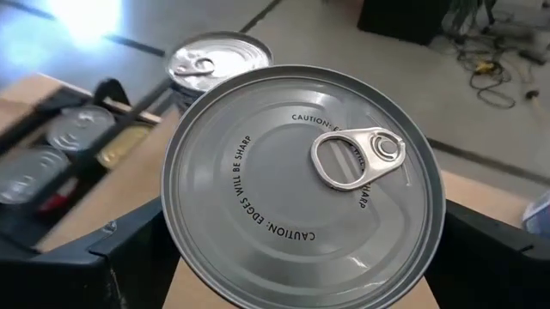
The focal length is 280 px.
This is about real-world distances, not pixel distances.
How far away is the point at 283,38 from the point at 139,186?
226.5cm

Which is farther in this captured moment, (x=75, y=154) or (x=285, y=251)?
(x=75, y=154)

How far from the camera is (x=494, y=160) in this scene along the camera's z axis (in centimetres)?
156.1

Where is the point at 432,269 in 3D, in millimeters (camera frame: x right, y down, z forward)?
(49, 35, 85)

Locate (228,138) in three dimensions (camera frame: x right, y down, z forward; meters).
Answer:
(-0.015, -0.005, 0.091)

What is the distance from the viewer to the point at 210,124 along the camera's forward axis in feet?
0.304

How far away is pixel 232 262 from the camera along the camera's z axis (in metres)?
0.076

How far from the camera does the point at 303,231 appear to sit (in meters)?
0.080

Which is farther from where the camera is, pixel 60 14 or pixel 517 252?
pixel 60 14

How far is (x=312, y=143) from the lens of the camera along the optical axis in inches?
3.53

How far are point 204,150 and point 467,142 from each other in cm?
193.8

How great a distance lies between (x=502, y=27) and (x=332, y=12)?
1.464 meters

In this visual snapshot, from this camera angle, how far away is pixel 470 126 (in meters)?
1.724

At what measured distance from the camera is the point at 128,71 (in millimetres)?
1934

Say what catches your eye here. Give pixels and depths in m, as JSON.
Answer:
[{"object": "tin", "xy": [300, 185], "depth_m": 0.085}]

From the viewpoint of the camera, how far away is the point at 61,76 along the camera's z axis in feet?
6.144

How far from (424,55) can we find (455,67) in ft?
0.792

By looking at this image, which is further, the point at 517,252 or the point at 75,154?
the point at 75,154
